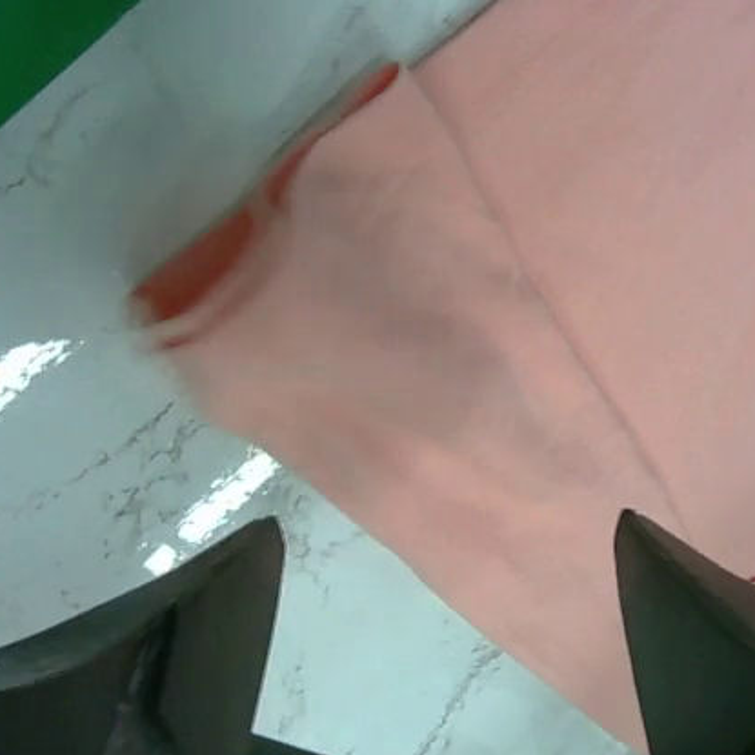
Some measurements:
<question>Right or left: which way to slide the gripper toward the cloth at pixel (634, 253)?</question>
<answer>Right</answer>
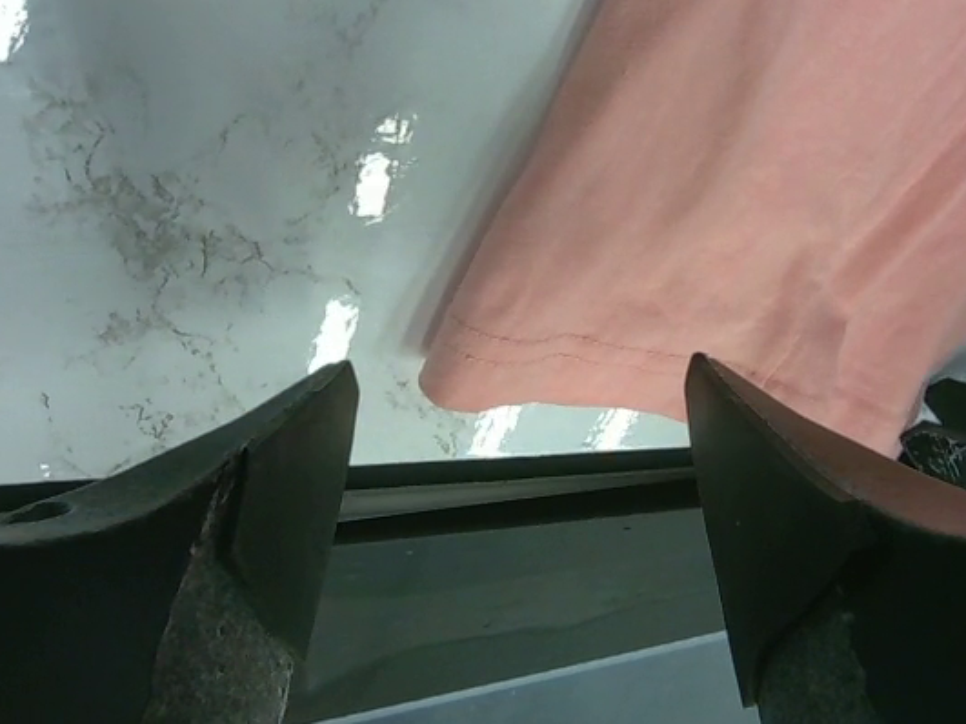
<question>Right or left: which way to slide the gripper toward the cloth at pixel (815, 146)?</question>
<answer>Right</answer>
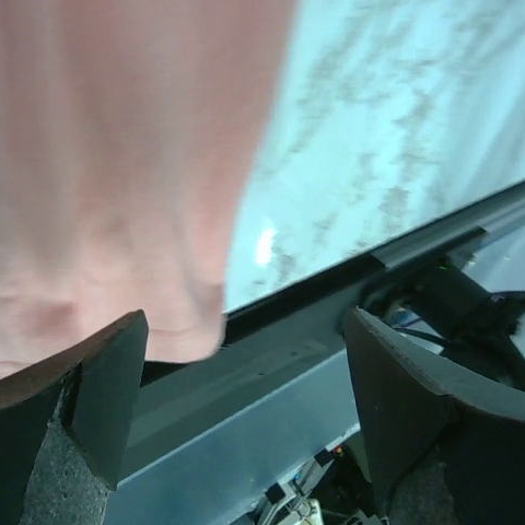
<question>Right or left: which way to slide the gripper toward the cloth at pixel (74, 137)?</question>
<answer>Left</answer>
